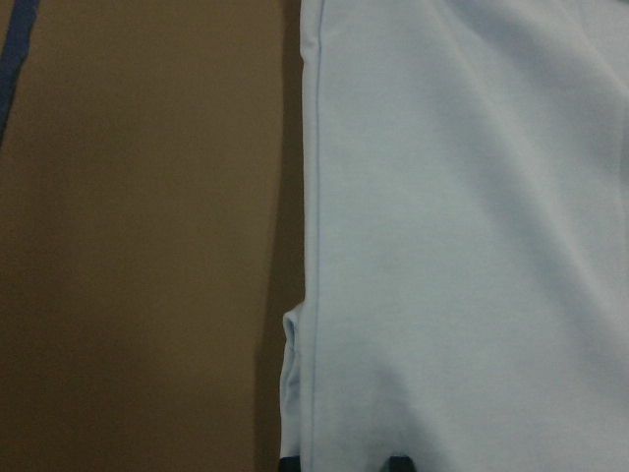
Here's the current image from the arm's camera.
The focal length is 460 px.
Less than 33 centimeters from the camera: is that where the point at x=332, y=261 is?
yes
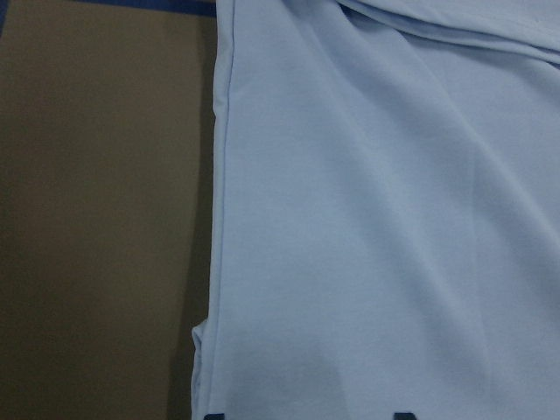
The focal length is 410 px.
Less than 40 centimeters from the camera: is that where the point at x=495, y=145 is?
yes
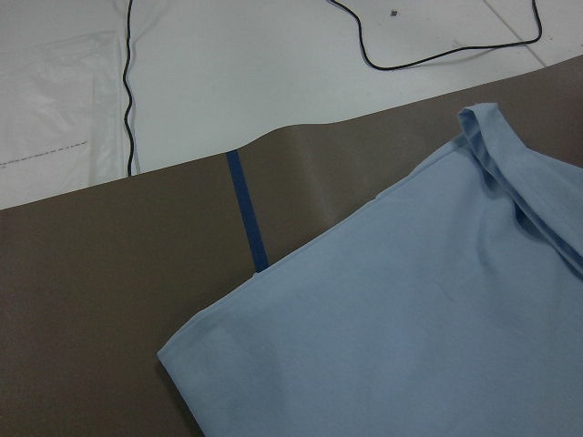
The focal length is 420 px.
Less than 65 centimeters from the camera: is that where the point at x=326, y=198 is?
yes
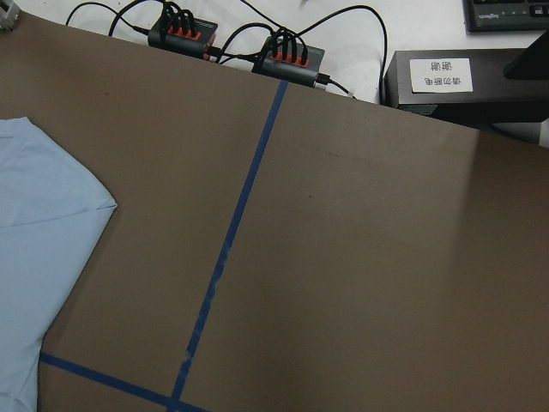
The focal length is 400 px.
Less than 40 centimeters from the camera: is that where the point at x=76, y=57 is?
no
